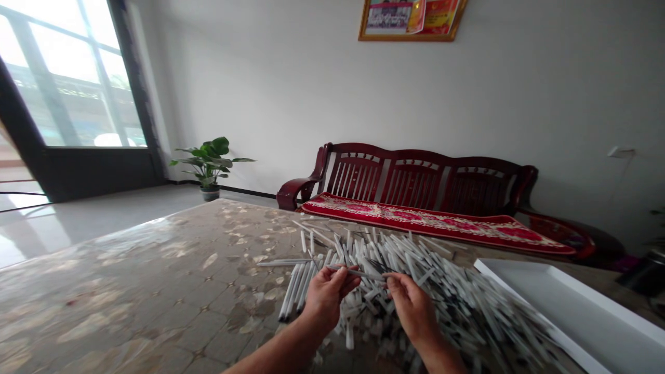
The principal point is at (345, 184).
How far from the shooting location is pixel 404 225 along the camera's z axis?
0.95 meters

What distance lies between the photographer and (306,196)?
1.31 meters

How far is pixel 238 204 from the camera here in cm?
77.4

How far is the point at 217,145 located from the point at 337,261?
181.8 cm

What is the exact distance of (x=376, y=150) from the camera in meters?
1.45

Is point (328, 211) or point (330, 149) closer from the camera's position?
point (328, 211)

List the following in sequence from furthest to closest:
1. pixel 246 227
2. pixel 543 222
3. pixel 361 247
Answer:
pixel 543 222 → pixel 246 227 → pixel 361 247

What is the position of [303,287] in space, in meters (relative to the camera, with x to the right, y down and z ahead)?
(-0.095, 0.309, 0.370)

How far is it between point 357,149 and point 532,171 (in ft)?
4.45

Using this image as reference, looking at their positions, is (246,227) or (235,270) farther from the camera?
(246,227)

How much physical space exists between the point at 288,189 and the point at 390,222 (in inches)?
27.03

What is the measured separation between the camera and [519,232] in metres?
1.15

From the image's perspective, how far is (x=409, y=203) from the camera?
1.44 m

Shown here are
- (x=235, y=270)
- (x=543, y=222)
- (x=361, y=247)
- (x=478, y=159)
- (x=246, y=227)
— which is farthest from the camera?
(x=478, y=159)

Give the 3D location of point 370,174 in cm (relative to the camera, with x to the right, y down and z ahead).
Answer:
(22.6, -11.8, 145.7)

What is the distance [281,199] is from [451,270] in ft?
2.99

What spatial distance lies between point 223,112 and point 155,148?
114.4cm

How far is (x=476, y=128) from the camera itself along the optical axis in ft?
4.33

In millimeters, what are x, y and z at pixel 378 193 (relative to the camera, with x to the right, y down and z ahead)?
(298, 106, 1446)

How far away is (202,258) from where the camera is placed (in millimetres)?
429

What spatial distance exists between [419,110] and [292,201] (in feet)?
4.59

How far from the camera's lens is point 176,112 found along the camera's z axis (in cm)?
177.5
